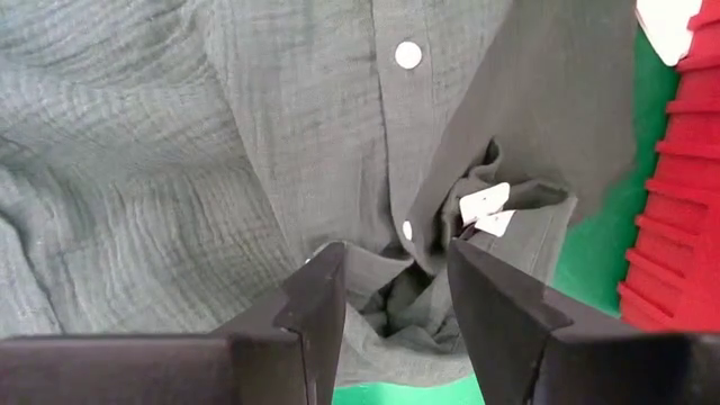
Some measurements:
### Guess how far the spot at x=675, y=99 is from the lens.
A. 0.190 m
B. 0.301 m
B.

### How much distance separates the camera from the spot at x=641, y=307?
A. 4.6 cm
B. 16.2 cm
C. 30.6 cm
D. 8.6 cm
C.

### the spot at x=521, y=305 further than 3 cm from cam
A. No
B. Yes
B.

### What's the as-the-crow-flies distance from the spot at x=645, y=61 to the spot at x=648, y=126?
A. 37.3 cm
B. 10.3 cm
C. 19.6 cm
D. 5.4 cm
D.

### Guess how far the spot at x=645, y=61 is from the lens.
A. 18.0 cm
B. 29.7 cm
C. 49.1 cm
B.

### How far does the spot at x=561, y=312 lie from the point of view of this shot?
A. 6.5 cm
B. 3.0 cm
A.

